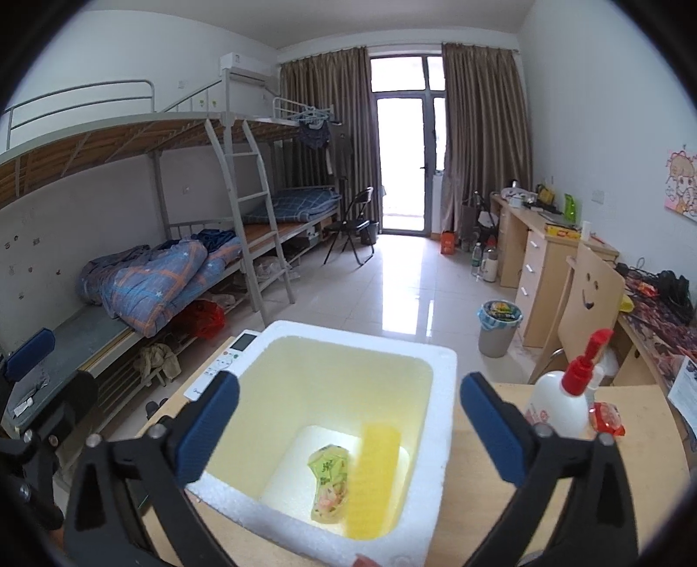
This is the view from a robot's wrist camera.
estimated depth of the surface at column 302, row 258: 2.95 m
the surface at column 285, row 206 camera distance: 2.96 m
camera-to-surface at column 300, row 477 distance: 0.23 m
depth reading for the surface at column 329, row 210: 3.12 m
